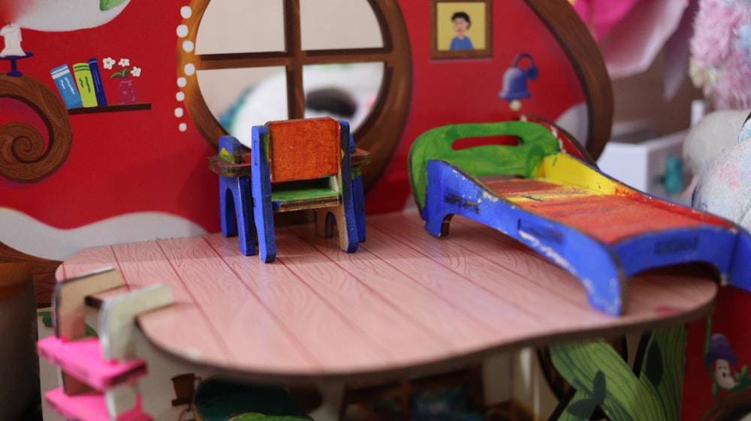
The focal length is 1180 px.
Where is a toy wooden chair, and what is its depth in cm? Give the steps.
Pixel: (302, 178)
Opposite edges: (294, 121), (321, 235)
Span in the image = sqrt((321 - 294)^2 + (235 - 121)^2) = 117 px
Physical span ≈ 5.8 cm
Depth = focal length * physical span / span in the image = 1180 * 5.8 / 117 = 58.5 cm
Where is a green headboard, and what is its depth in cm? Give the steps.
Pixel: (482, 154)
Opposite edges: (408, 161), (557, 140)
Span in the image = sqrt((557 - 408)^2 + (161 - 140)^2) = 150 px
Physical span ≈ 8.3 cm
Depth = focal length * physical span / span in the image = 1180 * 8.3 / 150 = 65.3 cm
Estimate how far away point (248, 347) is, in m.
0.487
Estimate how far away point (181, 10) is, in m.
0.611
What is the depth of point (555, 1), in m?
0.689
